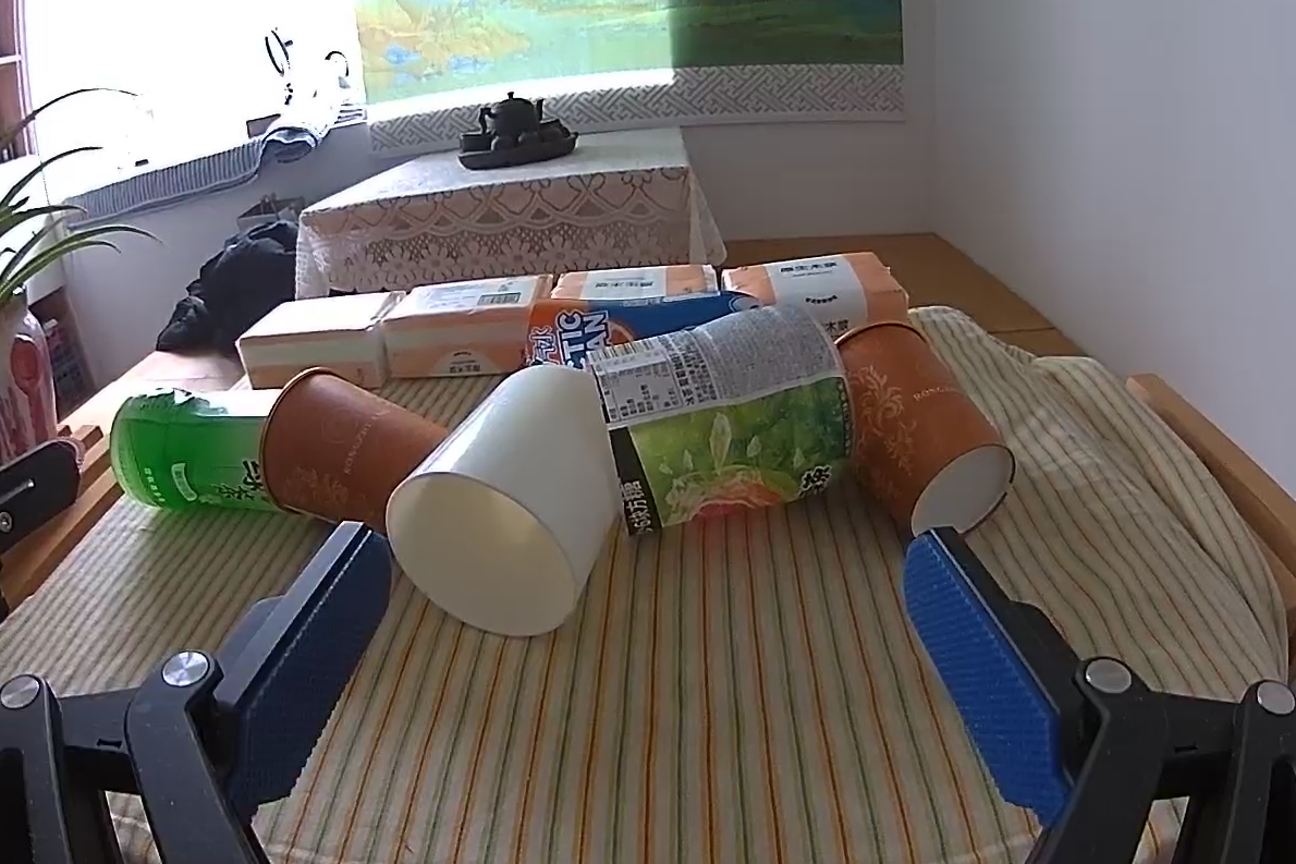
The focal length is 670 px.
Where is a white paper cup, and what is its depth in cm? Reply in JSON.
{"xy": [499, 527], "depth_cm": 20.8}
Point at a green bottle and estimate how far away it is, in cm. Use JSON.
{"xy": [179, 449], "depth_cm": 27.6}
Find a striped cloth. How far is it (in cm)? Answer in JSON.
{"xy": [729, 783], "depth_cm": 16.9}
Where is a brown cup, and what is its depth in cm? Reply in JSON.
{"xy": [928, 453], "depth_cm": 23.8}
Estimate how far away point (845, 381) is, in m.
0.258
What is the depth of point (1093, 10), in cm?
85.9
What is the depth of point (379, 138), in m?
1.690
